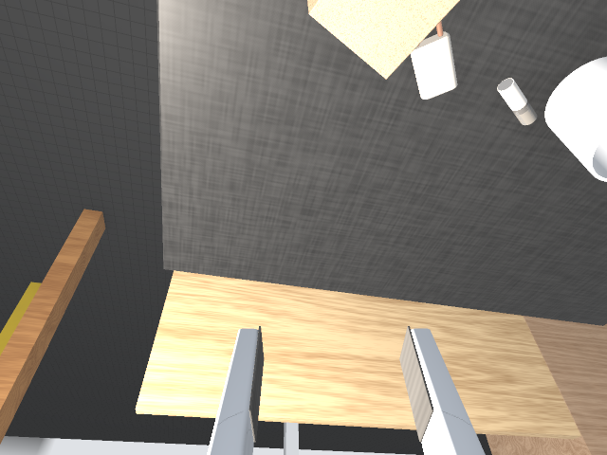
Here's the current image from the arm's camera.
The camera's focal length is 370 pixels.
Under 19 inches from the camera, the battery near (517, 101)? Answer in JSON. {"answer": true}
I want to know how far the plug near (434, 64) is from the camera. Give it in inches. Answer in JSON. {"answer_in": 12.3}
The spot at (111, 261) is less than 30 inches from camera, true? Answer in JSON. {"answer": false}
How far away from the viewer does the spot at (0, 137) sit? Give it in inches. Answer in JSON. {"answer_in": 51.1}
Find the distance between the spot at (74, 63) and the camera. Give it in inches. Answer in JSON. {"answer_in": 44.1}
